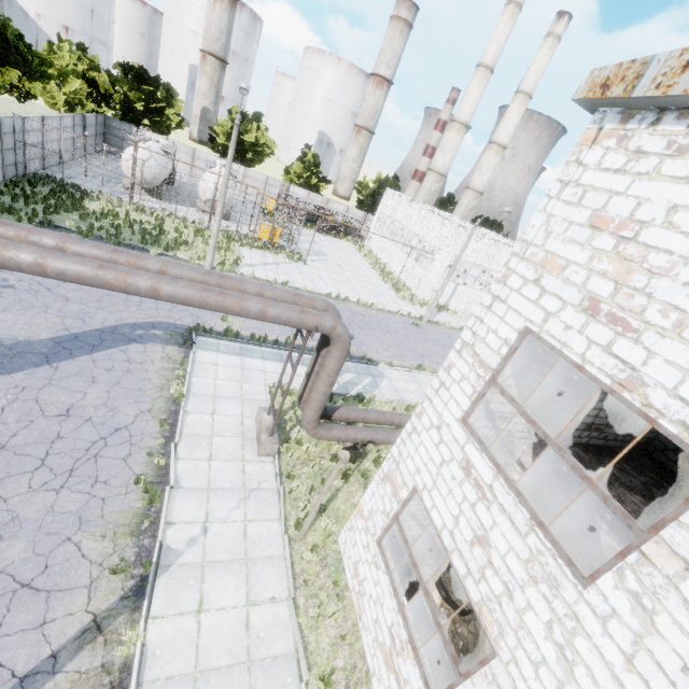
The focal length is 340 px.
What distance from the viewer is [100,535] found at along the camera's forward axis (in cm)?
786

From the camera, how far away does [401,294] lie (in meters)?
33.4

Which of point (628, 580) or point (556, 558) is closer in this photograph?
point (628, 580)

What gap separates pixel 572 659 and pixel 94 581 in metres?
8.55

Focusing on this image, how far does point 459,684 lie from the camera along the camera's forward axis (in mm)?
5539

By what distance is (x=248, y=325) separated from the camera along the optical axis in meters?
18.2

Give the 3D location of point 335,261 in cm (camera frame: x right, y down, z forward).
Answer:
(-95, -867, 3581)

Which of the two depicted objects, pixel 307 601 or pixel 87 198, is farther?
pixel 87 198

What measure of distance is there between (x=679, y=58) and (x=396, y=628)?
998 centimetres

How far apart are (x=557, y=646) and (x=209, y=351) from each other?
1422cm

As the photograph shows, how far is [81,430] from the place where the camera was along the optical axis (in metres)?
9.84

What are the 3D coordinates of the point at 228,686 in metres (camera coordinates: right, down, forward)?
(-2.21, 6.52, 6.57)

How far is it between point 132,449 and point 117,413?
1529 millimetres

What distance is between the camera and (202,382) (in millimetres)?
13305

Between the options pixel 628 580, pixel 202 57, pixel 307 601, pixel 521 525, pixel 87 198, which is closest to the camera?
pixel 628 580

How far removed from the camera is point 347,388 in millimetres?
16641

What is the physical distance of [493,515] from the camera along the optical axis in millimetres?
5465

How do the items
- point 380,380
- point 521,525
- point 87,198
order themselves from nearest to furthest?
1. point 521,525
2. point 380,380
3. point 87,198

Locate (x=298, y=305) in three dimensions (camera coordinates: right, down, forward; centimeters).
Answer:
(-131, -113, 989)

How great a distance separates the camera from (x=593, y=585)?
13.4 ft

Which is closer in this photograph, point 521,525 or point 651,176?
point 651,176

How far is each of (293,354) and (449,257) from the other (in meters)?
22.0

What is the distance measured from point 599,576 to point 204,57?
96.9m
